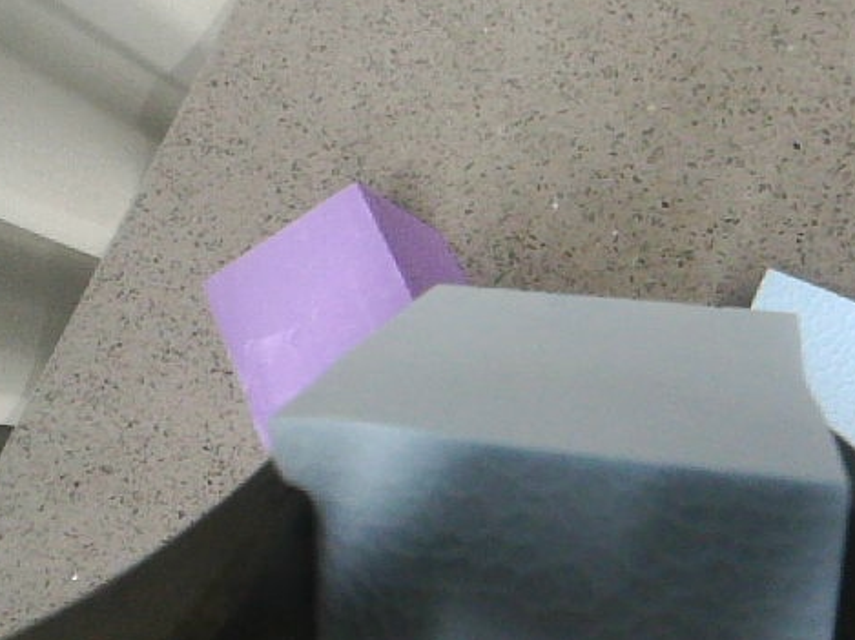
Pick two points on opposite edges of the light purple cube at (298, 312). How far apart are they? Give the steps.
Physical span ≈ 7.0 cm
Edge pixels: (236, 366), (411, 217)
Apparent span = sqrt((411 - 236)^2 + (366 - 217)^2) = 230 px
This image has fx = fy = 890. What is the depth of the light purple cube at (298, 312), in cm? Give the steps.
Depth = focal length * physical span / apparent span = 890 * 7.0 / 230 = 27.1 cm
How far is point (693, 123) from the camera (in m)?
0.30
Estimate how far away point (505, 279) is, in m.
0.31
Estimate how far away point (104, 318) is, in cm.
35.9
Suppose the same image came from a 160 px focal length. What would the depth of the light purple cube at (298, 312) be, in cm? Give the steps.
Depth = focal length * physical span / apparent span = 160 * 7.0 / 230 = 4.9 cm
